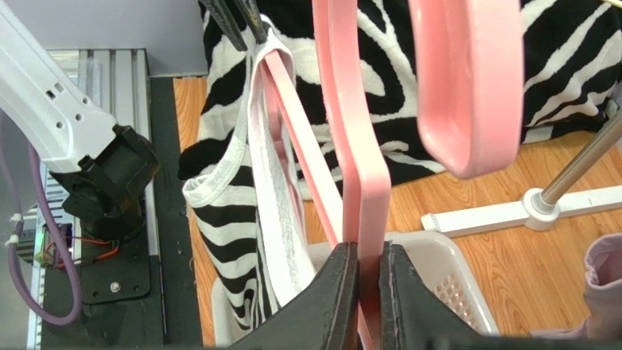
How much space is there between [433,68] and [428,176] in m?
0.665

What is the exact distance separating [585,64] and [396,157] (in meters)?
0.308

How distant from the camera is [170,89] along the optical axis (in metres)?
0.789

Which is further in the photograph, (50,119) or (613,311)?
(50,119)

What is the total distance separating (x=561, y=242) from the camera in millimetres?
694

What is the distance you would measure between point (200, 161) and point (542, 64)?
48.3 centimetres

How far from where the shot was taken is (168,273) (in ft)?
2.017

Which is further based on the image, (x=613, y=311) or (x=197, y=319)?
(x=197, y=319)

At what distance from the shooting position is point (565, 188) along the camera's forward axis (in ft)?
2.110

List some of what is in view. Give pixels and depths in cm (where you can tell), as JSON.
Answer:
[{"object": "strap", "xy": [264, 184]}, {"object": "pink stem", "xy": [473, 40], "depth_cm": 7.5}]

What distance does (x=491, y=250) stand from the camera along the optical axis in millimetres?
673

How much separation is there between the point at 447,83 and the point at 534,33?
2.204ft

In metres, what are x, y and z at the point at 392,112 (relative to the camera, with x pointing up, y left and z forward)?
(0.082, -0.108, 0.669)

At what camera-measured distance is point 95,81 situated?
0.771 meters

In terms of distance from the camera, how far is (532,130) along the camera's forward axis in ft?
2.614

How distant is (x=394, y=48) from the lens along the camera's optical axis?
63.2 centimetres

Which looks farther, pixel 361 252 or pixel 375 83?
pixel 375 83

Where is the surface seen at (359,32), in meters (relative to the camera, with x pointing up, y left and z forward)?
(0.172, -0.061, 0.621)
